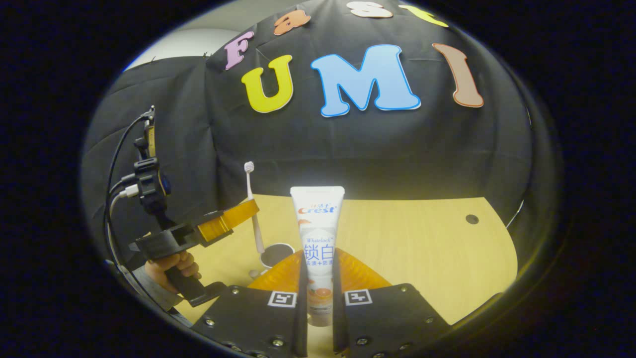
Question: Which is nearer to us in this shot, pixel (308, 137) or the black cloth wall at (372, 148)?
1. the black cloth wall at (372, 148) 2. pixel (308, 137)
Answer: 1.

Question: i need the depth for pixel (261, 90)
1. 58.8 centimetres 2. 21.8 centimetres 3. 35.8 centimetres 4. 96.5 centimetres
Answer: 1.

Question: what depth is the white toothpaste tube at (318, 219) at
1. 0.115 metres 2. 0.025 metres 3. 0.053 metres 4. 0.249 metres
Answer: 1.

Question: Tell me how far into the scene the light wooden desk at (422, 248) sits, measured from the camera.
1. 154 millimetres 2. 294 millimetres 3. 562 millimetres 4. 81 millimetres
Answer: 2.

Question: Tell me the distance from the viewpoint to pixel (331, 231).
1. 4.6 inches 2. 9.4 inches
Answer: 1.

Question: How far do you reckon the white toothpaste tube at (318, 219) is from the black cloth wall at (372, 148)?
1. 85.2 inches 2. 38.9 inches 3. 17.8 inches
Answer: 3.

